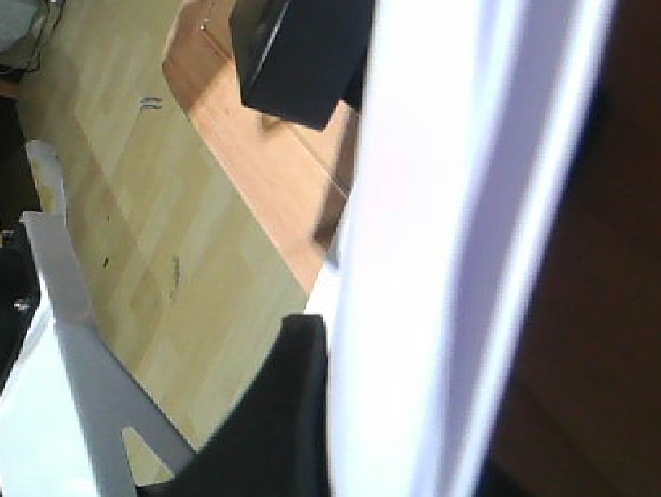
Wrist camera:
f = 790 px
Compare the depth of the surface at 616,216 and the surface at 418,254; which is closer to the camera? surface at 418,254
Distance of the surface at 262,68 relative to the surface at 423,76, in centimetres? 9.0
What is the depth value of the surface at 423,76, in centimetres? 7.2
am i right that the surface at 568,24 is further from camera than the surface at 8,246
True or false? false
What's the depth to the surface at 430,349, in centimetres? 7.1
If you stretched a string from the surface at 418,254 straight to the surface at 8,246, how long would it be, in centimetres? 43.7
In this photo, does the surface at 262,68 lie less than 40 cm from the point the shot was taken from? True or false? true
